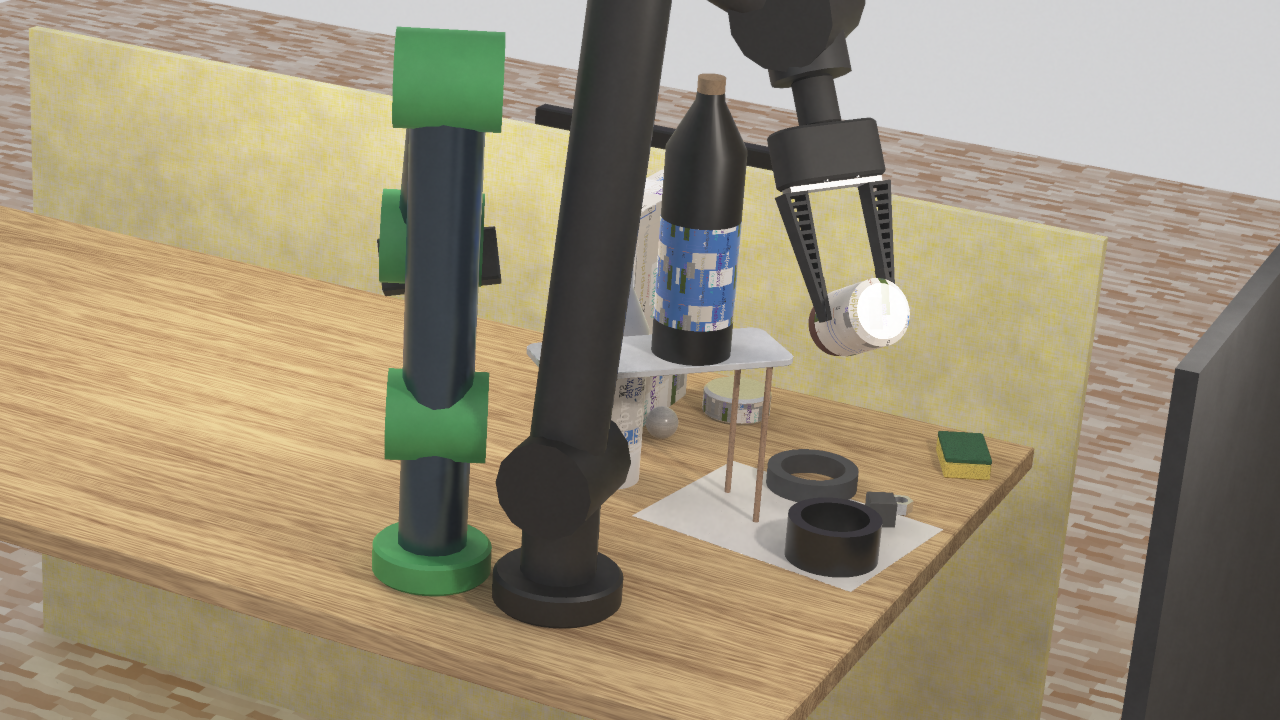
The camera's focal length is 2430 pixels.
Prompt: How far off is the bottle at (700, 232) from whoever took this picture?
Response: The camera is 2.59 meters from the bottle at (700, 232).

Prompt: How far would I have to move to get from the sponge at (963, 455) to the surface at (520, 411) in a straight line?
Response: About 0.55 meters, straight-line.

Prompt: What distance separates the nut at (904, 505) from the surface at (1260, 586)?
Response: 0.42 meters

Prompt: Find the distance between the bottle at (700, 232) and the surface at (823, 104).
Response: 0.32 meters

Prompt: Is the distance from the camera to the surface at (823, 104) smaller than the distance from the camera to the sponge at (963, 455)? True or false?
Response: True.

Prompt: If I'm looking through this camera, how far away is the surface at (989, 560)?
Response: The depth is 3.28 meters.

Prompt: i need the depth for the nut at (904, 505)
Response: Maybe 2.79 meters.

